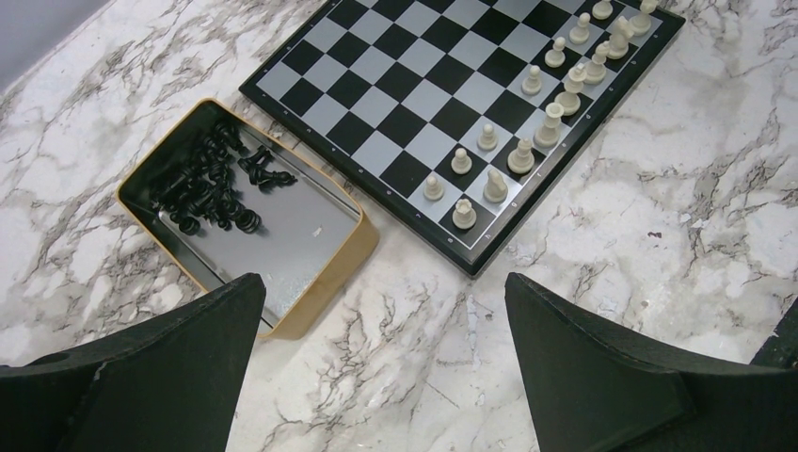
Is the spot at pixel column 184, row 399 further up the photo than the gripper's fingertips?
no
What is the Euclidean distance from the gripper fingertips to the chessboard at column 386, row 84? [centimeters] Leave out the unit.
25.7
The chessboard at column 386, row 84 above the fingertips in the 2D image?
yes
